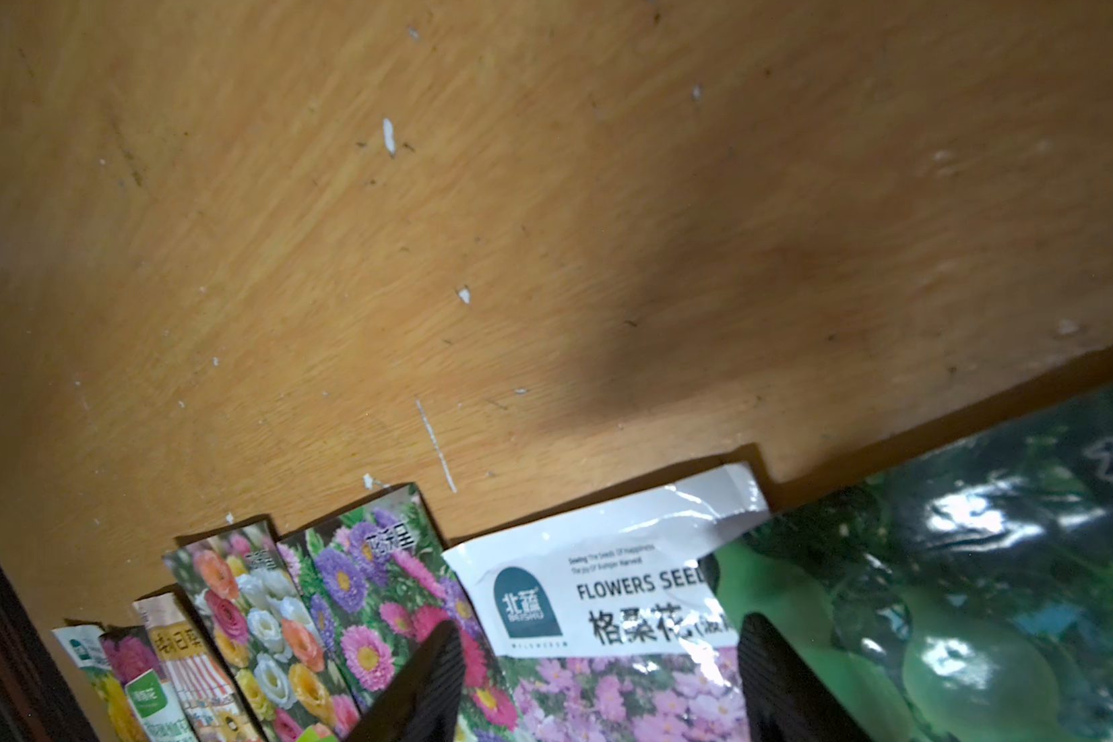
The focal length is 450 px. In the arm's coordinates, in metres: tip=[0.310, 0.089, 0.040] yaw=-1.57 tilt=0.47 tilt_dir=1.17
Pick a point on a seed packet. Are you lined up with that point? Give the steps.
Seed packet: at (610, 633)
Spot straight below the gripper: (642, 551)
Offset right in the picture ≈ -0.009 m
Offset up in the picture ≈ -0.029 m
Picture right, in the arm's axes = (cos(yaw), sin(yaw)) = (cos(-1.57), sin(-1.57)) = (0.001, -1.000)
Picture up, in the arm's axes = (-sin(yaw), cos(yaw)) = (1.000, 0.001)
Move = offset right × picture right + offset up × picture up = -0.009 × (0.001, -1.000) + (-0.029) × (1.000, 0.001) = (-0.029, 0.009) m
New position = tip + move = (0.310, 0.089) + (-0.029, 0.009) = (0.281, 0.098) m
Length of the move = √((-0.029)² + 0.009²) = 0.030 m
Lined up (within 0.02 m)? 0.030 ≥ 0.02, so no
